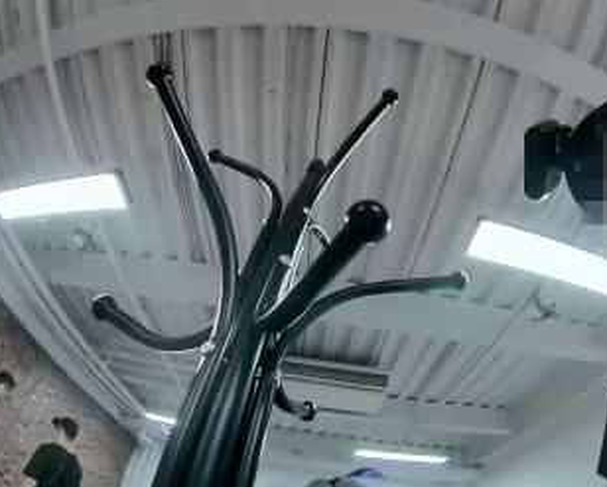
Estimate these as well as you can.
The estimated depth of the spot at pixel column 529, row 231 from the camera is 1.1 m.
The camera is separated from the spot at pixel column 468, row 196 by 1.7 m.
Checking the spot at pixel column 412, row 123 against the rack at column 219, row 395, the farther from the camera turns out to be the spot at pixel column 412, row 123.
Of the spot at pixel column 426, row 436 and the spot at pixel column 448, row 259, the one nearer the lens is the spot at pixel column 448, row 259.
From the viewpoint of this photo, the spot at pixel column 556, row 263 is 1.1 m away.
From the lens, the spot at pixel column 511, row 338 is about 1.9 m away.
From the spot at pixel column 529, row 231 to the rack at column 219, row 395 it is 1.4 m.
